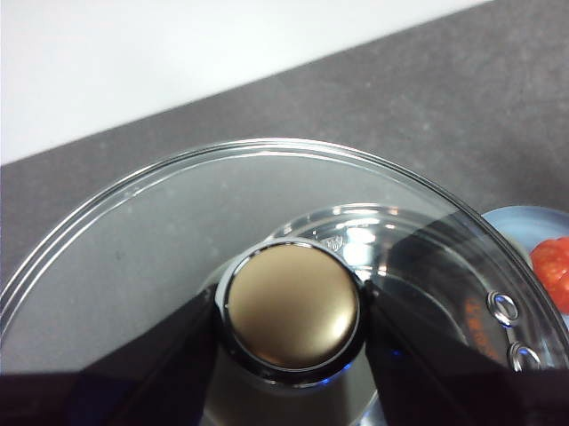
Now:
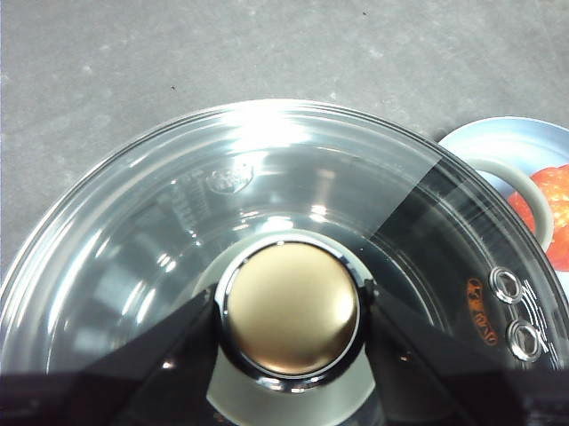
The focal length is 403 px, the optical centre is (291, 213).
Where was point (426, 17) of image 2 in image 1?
[455, 139]
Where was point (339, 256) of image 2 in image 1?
moved
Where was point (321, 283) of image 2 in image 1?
moved
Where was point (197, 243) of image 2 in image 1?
hidden
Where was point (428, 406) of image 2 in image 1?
on the gripper
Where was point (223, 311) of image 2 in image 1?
moved
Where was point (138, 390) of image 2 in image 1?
on the gripper
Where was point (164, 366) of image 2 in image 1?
on the gripper
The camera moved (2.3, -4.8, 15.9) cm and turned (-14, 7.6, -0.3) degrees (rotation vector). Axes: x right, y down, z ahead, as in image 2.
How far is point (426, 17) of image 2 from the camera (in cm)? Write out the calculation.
In image 1: (455, 139)
Lens distortion: small
With the camera's turn undone = (455, 139) rotated by (14, -7.6, 0.3) degrees = (406, 37)
Shift in x = 406 - 426 = -20 px
Pixels from centre = 406 - 291 = 115 px
Depth = (focal length · move right - pixels from centre · move ahead) / shift = (403 · 2.3 - 115 · 15.9) / (-20) = (926.9 - 1828.5) / (-20) = -901.6 / (-20) = 45.1 cm
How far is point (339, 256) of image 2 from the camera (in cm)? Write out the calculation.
In image 1: it moved, so can't triangulate
Estimated depth ≈ 11.7 cm
